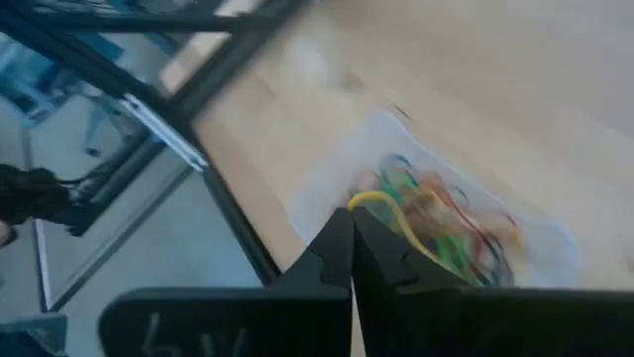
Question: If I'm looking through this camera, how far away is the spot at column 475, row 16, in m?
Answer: Around 0.391 m.

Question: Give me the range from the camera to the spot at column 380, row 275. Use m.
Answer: 0.068 m from the camera.

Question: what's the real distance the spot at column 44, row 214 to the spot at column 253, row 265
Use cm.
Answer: My estimate is 38.6 cm.

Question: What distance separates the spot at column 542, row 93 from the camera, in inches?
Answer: It's roughly 12.7 in from the lens.

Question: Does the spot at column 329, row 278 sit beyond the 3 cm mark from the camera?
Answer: Yes.

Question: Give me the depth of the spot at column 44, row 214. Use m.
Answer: It's 0.514 m away.

